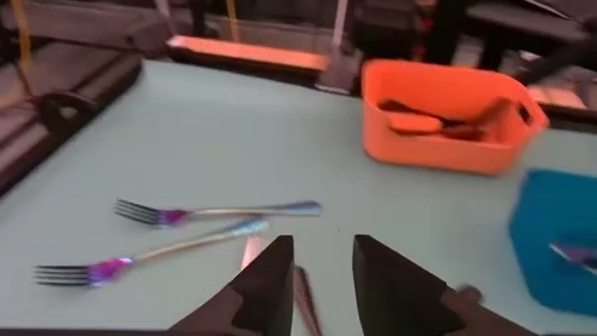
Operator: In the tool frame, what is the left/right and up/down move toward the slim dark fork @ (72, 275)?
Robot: 194 mm left; 135 mm down
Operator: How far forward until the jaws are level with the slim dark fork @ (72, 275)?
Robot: 191 mm
